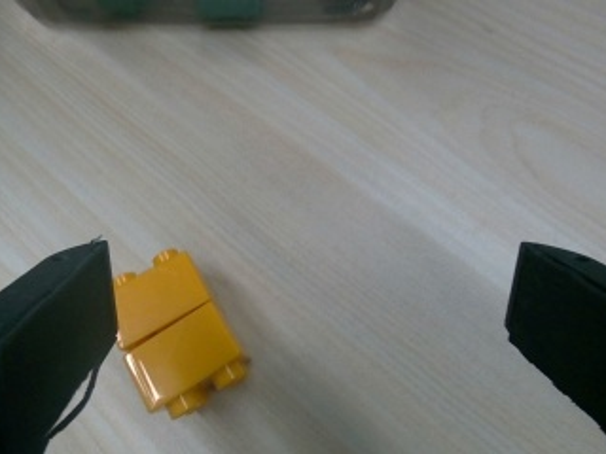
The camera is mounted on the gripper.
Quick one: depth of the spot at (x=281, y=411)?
14.6 cm
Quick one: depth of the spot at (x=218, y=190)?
17.6 cm
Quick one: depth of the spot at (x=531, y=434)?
14.6 cm
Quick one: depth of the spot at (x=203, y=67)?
20.0 cm
